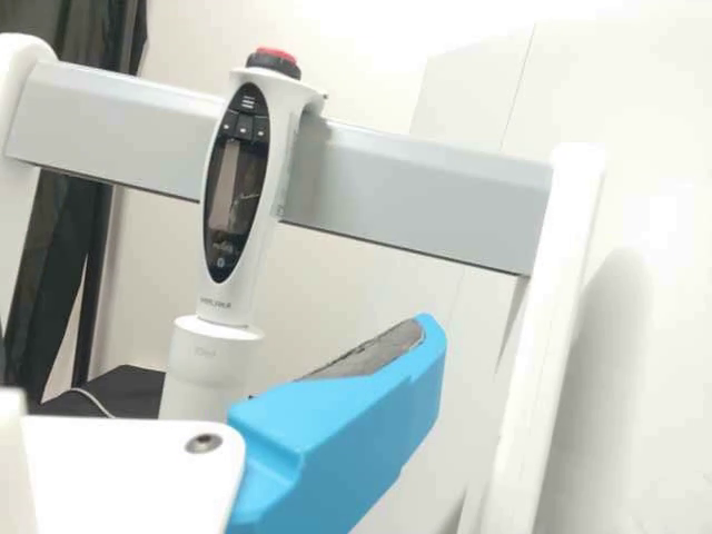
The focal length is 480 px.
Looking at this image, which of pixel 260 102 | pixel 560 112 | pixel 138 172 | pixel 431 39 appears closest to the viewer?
pixel 260 102

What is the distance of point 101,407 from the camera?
0.84 m

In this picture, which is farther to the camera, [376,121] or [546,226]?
[376,121]

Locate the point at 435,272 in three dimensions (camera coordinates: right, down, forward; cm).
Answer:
(5.8, 0.4, 37.7)

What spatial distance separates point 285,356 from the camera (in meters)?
1.05

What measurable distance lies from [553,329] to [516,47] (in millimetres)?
223

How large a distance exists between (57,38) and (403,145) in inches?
38.99

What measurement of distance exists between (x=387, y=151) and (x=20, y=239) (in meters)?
0.20

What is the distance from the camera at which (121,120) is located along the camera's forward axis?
229 mm

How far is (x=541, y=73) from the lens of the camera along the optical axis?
1.012 feet

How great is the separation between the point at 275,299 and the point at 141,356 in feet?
1.06

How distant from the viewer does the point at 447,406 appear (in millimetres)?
328

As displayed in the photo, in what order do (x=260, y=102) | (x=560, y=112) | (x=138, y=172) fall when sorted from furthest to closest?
(x=560, y=112)
(x=138, y=172)
(x=260, y=102)

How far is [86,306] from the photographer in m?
1.06

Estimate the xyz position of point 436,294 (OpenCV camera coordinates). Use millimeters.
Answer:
(58, 21, 368)

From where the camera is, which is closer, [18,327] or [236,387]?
[236,387]

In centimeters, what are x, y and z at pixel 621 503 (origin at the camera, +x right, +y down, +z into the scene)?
(11.8, 10.7, 22.2)

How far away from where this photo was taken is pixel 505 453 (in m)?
0.20

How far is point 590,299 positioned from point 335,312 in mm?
792

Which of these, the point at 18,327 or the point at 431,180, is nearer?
the point at 431,180

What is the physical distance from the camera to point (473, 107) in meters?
0.37

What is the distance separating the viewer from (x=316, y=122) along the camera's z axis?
21.8 centimetres

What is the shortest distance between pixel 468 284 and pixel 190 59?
35.82 inches
